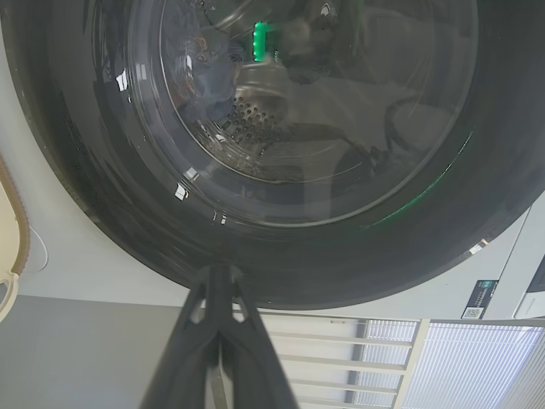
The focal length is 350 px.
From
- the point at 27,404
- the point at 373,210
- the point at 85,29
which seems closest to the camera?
the point at 85,29

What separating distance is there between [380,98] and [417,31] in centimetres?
5.8

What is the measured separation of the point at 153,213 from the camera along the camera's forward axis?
0.345 metres

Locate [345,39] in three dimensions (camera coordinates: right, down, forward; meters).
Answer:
(0.062, -0.142, 0.314)

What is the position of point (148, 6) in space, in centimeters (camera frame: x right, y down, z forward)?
(-10.8, -17.3, 29.5)

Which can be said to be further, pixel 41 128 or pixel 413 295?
pixel 413 295

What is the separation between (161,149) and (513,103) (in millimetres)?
300

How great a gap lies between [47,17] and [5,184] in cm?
21.1

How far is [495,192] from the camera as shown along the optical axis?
12.29 inches

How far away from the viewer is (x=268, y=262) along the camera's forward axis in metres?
0.359

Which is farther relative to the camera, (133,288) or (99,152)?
(133,288)

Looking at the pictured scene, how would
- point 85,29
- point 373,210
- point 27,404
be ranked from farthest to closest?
point 27,404 > point 373,210 > point 85,29

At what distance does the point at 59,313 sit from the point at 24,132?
423mm

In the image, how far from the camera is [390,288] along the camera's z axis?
348mm

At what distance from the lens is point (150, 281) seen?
0.445 metres

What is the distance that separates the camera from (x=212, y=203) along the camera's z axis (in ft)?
1.191

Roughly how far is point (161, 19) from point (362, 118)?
20.3 centimetres

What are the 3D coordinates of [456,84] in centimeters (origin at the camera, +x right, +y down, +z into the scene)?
(14.9, -9.8, 30.4)

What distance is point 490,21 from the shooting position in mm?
279

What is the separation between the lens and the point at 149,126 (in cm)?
33.0

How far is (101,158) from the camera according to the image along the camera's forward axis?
1.032 ft

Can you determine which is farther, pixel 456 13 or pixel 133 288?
pixel 133 288

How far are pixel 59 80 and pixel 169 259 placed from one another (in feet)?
0.649
